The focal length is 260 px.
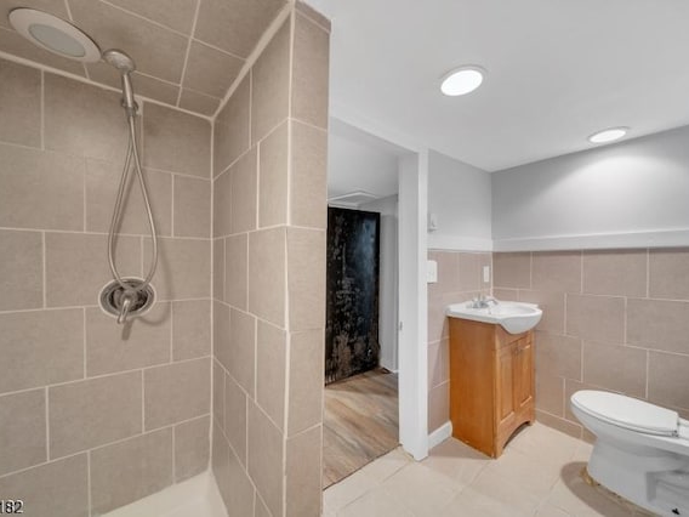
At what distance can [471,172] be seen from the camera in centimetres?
210

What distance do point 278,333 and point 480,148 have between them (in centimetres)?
183

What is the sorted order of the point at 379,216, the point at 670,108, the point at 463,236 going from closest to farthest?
the point at 670,108 → the point at 463,236 → the point at 379,216

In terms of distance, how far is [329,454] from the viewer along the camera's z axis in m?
1.70

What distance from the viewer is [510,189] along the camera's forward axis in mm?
2156

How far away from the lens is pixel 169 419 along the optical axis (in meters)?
1.10

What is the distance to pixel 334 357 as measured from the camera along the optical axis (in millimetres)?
2760

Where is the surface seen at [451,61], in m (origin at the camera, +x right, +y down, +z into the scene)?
(0.40, -0.74, 0.98)

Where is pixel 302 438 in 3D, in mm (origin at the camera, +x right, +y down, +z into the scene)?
(-108, 467, 675)

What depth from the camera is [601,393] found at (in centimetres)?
155

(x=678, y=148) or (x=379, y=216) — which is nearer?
(x=678, y=148)

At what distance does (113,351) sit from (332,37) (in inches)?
54.3

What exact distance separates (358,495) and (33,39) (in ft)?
7.33

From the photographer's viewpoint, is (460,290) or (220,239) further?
(460,290)

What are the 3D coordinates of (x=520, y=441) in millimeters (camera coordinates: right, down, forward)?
(1212, 1253, 1781)

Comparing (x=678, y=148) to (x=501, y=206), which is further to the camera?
(x=501, y=206)

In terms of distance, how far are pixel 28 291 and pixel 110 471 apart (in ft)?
2.37

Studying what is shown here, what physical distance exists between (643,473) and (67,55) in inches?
116

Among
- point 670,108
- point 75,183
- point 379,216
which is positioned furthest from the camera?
point 379,216

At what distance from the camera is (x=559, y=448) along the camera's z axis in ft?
5.60

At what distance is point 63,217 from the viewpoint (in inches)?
35.7

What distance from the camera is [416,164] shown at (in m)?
1.67

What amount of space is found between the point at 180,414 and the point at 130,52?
4.47 feet
